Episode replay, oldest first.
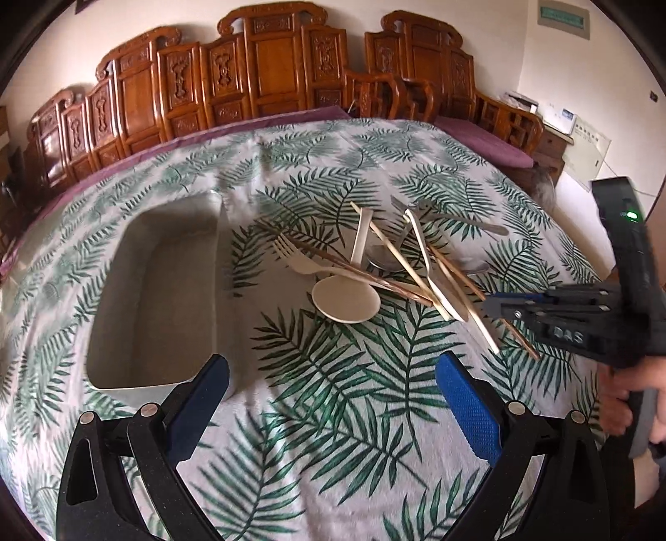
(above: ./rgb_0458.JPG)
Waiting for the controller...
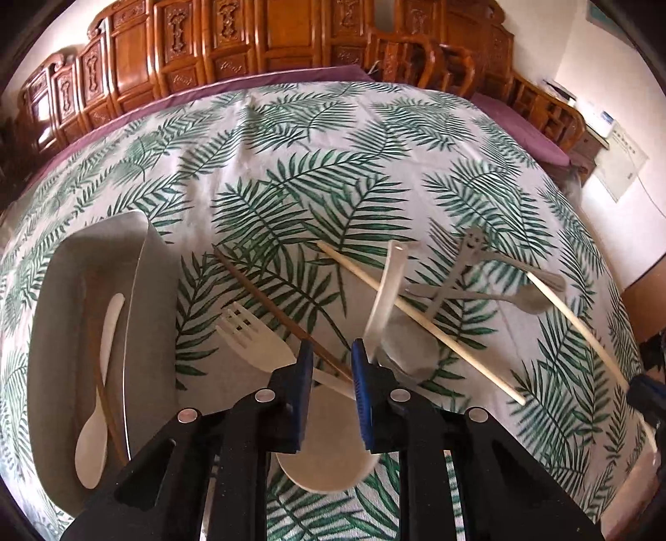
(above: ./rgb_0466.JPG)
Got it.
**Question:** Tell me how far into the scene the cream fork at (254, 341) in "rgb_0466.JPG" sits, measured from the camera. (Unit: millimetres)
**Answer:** 136 millimetres

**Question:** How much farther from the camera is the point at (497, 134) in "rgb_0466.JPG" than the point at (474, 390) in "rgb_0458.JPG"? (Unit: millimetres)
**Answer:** 268 millimetres

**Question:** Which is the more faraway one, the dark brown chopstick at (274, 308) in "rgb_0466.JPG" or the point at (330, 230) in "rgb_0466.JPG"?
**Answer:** the point at (330, 230) in "rgb_0466.JPG"

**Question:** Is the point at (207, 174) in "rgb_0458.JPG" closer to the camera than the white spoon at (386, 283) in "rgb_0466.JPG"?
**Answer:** no

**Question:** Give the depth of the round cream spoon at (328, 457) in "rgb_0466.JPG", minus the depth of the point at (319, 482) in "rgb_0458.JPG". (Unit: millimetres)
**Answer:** -27 millimetres

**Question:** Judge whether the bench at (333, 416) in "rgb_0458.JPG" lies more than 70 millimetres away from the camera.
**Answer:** yes

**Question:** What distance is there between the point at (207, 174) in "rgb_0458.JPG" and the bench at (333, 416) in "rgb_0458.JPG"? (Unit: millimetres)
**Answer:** 419 millimetres

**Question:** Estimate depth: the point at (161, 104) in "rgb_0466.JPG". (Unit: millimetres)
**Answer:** 628 millimetres

